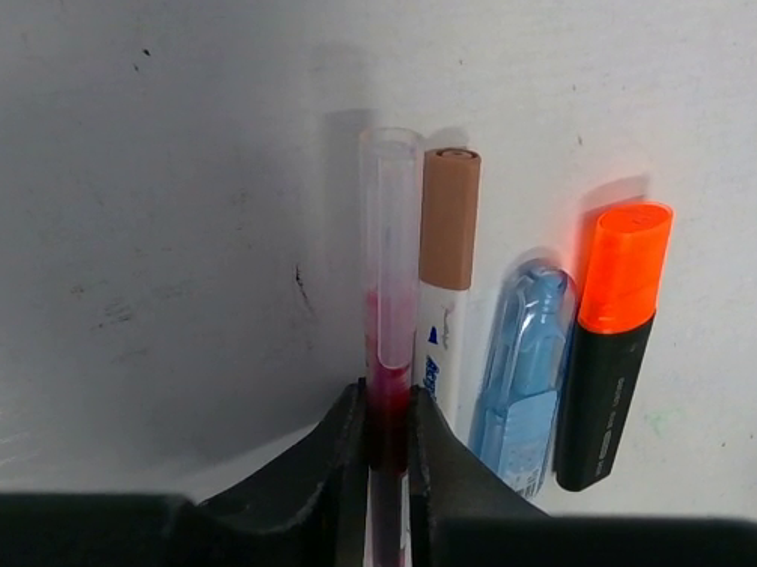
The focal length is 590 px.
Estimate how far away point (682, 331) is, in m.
0.22
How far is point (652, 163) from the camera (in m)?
0.17
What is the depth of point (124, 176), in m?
0.10
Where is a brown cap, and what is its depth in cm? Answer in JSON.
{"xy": [450, 197], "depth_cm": 12.9}
